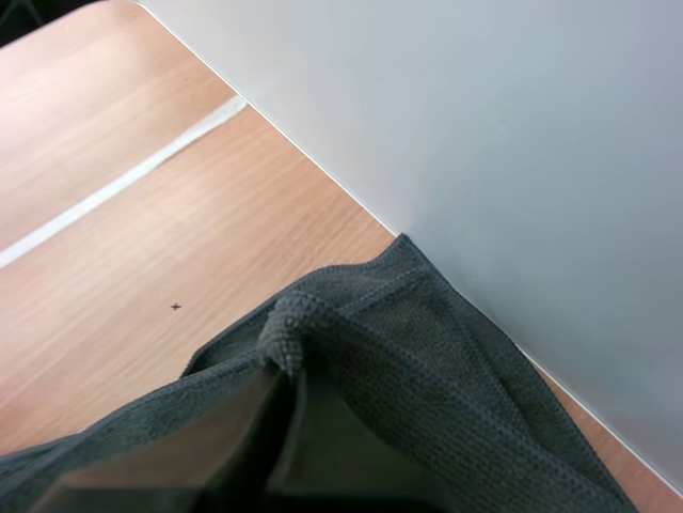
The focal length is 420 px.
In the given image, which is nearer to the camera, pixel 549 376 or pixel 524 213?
pixel 524 213

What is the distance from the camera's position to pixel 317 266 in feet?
0.754

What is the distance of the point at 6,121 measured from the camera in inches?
12.49

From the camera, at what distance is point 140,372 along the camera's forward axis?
0.699 feet

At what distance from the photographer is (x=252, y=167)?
0.268 metres

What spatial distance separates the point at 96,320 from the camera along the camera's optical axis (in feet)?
0.753

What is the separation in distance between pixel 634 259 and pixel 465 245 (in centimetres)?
7.3

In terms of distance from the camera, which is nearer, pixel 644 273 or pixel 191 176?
pixel 644 273

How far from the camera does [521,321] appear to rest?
0.175 metres

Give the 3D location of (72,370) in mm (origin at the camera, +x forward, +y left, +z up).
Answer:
(217, 146, -59)

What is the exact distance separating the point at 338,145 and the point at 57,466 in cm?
19.5

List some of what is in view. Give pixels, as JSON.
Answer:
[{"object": "white panel", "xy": [513, 128]}]

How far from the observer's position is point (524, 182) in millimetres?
118

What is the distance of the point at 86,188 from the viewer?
27.5cm

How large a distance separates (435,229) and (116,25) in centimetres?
35.5

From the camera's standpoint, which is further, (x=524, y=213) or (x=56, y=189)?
(x=56, y=189)

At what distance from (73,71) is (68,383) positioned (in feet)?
0.867

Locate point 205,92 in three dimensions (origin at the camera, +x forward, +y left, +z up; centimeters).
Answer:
(30.5, 10.5, 12.5)
